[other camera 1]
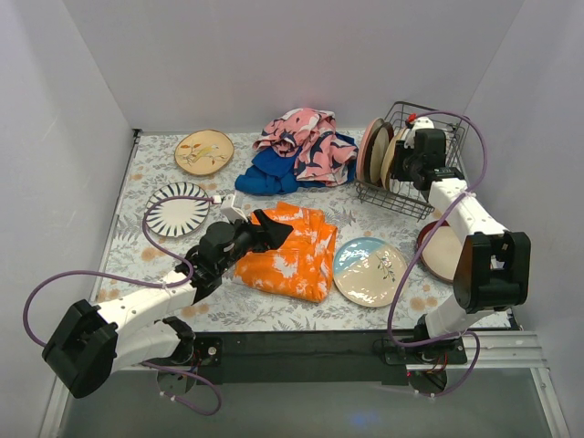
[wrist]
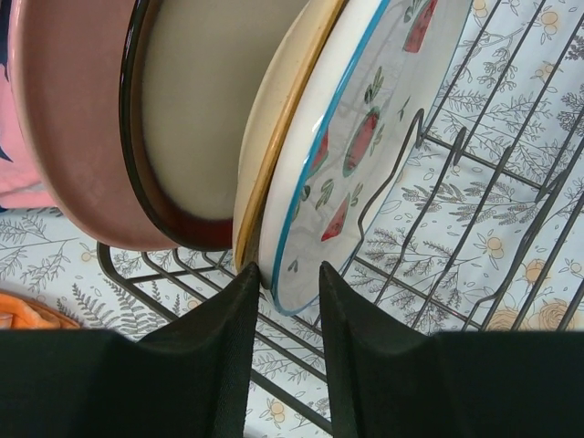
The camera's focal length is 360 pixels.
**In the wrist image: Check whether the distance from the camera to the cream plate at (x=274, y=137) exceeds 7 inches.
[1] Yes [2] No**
2

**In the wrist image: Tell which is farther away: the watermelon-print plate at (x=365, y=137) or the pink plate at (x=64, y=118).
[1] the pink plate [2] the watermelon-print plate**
2

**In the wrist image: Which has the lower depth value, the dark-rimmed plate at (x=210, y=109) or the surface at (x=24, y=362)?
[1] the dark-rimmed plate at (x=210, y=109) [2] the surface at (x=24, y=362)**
2

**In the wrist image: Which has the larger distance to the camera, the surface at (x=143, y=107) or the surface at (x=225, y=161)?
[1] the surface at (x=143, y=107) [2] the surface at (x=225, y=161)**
2

